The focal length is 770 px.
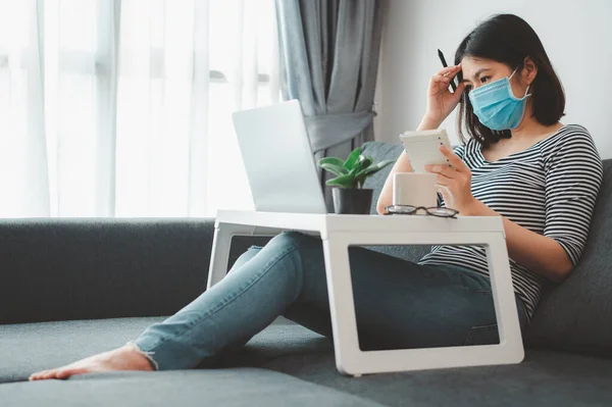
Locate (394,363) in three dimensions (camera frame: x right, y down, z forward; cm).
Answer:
(14, 26, 125)

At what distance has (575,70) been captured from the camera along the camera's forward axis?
80.4 inches

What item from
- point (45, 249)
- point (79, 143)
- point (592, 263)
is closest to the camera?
point (592, 263)

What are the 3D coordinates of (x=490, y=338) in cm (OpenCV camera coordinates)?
(34, 25, 143)

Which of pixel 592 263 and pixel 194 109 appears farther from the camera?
pixel 194 109

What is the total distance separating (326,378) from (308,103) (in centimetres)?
172

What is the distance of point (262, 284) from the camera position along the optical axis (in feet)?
4.35

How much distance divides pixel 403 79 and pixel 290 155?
1.60 metres

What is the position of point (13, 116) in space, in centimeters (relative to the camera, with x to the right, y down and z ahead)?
(-92, -27, 243)

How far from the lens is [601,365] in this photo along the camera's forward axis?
1.41 meters

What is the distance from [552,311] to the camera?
1532 millimetres

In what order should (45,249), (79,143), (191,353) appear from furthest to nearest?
1. (79,143)
2. (45,249)
3. (191,353)

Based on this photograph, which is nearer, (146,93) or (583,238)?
(583,238)

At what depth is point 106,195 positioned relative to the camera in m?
2.56

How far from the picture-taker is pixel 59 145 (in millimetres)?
2498

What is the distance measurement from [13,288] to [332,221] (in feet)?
3.37

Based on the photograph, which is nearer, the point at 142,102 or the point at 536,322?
the point at 536,322

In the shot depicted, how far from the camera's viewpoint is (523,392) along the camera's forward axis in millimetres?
1158

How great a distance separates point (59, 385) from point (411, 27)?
6.91 feet

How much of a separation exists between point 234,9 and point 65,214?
37.0 inches

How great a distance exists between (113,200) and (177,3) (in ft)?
2.36

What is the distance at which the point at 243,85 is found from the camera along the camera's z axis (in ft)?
9.21

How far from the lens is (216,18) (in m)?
2.76
